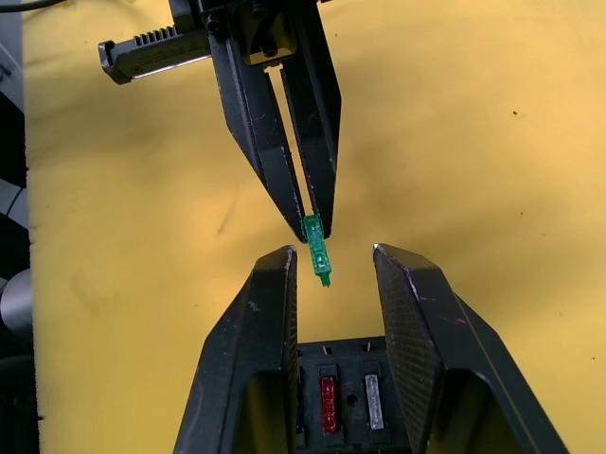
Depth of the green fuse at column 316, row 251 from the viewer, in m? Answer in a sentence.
From the lens, the green fuse at column 316, row 251 is about 0.109 m away.
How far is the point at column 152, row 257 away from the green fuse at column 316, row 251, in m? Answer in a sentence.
From the point at column 152, row 257 to the green fuse at column 316, row 251 it is 0.130 m.
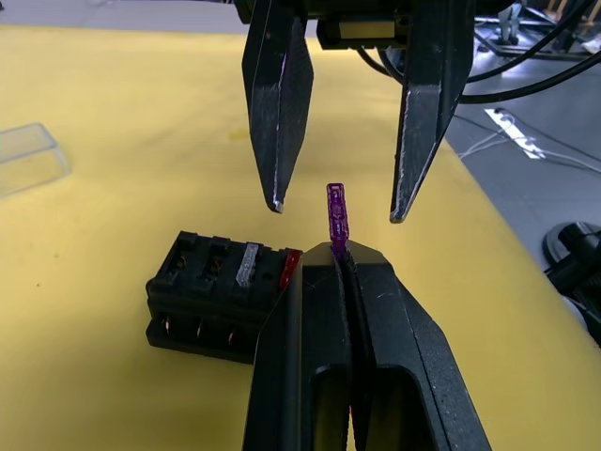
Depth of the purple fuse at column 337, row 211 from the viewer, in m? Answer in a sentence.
From the lens, the purple fuse at column 337, row 211 is about 0.100 m away.
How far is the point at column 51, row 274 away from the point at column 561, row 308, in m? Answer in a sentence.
From the point at column 51, row 274 to the point at column 561, row 308 it is 0.246 m.
